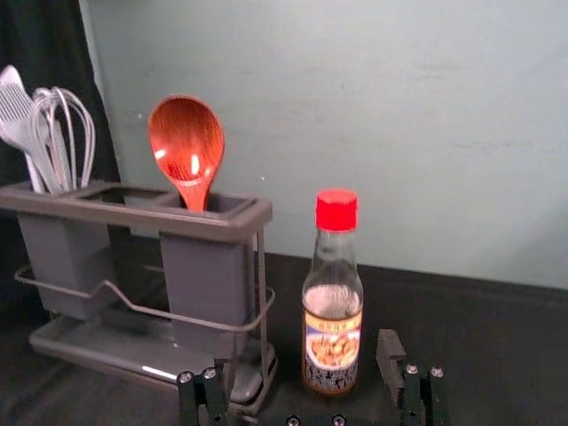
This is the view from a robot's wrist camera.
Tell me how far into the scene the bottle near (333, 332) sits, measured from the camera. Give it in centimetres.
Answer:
25.7 centimetres
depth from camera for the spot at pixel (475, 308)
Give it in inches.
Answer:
16.0 inches
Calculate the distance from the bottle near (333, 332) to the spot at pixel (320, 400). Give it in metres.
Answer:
0.075 metres
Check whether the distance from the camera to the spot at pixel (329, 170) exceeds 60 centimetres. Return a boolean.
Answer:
true
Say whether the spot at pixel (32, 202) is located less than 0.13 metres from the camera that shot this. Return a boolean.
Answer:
false
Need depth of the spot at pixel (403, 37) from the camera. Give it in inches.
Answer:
26.1 inches
